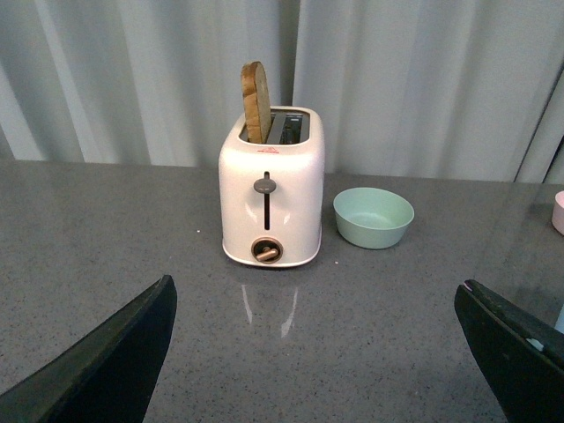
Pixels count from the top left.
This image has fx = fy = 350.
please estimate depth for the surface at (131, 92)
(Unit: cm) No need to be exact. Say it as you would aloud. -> Sixty-nine centimetres
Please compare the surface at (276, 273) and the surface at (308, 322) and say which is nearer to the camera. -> The surface at (308, 322)
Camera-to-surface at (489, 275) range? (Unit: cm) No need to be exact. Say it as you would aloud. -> Forty-seven centimetres
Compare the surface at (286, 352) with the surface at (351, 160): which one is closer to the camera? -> The surface at (286, 352)
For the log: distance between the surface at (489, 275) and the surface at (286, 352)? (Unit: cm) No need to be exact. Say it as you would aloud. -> Thirty centimetres
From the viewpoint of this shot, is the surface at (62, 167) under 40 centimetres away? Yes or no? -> No
